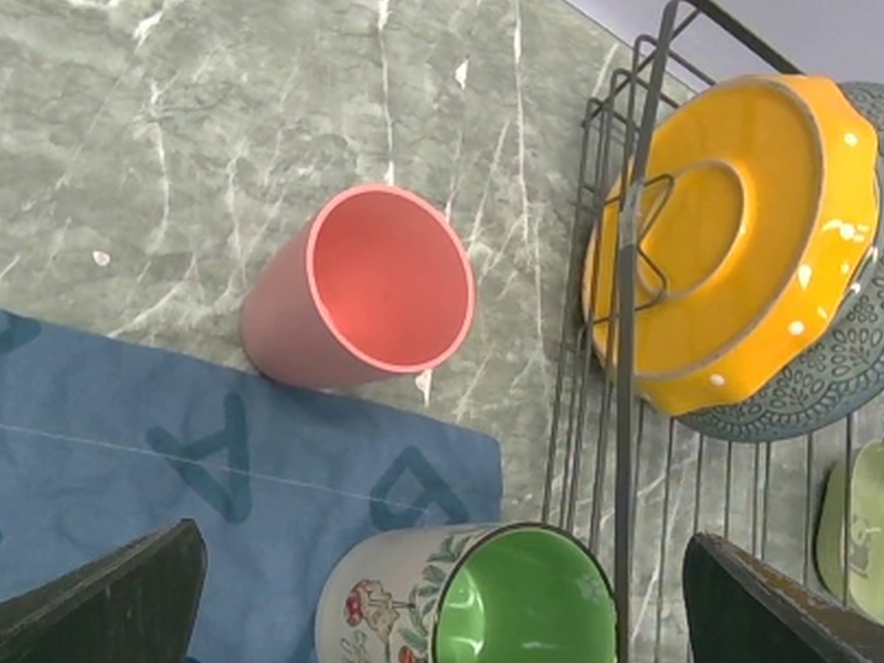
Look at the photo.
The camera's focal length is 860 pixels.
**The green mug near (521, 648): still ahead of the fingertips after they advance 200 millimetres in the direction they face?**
nope

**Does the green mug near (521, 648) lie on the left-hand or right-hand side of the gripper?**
right

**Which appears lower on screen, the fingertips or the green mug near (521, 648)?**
the green mug near (521, 648)

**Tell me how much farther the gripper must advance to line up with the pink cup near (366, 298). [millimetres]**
around 234 millimetres

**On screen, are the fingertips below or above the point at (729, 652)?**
above

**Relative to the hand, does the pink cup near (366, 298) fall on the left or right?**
left

